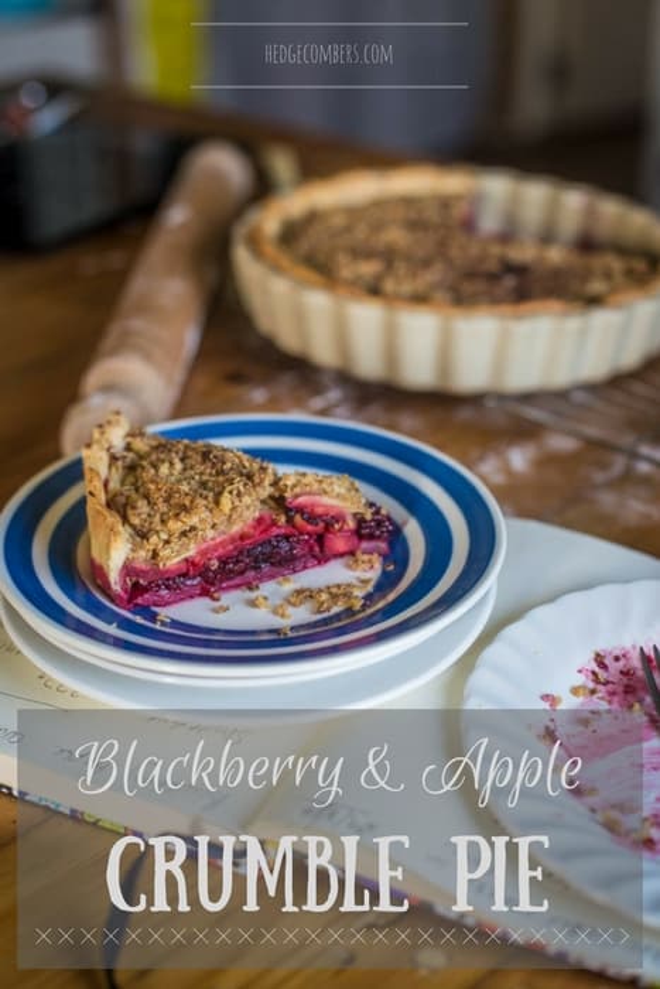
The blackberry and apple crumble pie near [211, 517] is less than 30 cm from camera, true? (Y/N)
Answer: N.
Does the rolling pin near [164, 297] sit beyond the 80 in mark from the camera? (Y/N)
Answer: N.
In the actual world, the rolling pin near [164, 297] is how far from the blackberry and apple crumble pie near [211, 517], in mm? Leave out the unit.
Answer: 314
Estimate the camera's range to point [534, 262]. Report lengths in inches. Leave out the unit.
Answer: 41.3
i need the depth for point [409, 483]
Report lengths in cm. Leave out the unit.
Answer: 78.6
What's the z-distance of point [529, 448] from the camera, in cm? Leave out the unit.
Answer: 92.8
